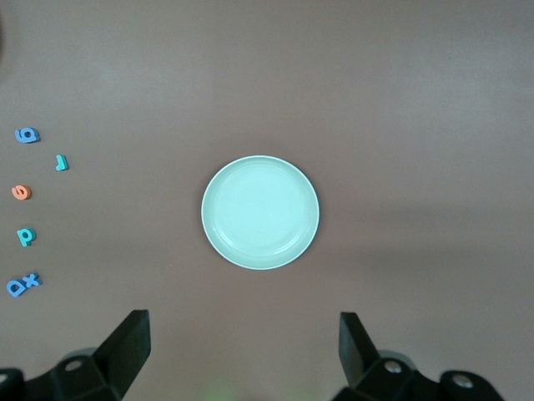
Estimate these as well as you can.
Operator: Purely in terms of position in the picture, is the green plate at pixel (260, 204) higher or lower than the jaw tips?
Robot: higher
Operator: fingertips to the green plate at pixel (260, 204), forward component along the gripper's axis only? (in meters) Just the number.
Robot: 0.399
